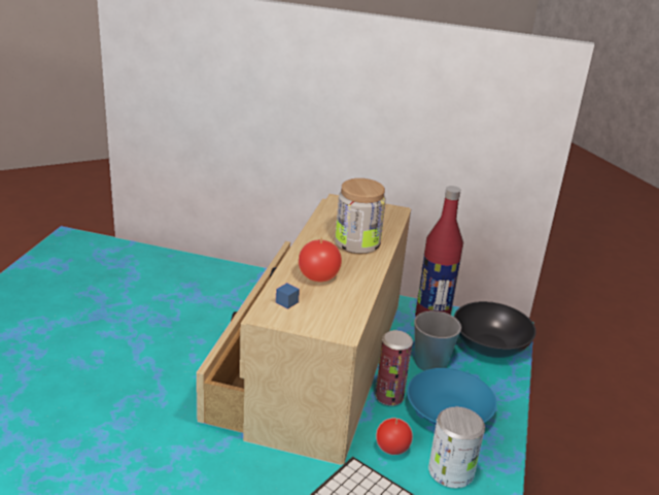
Measured from the camera, the jar @ (360, 216) is 1.33 m away.
In the real scene, the jar @ (360, 216) and the bowl @ (450, 392) are separated by 0.38 m, point to point.
The 3D distance between the cup @ (432, 347) and pixel (370, 180) comes to 0.33 m.
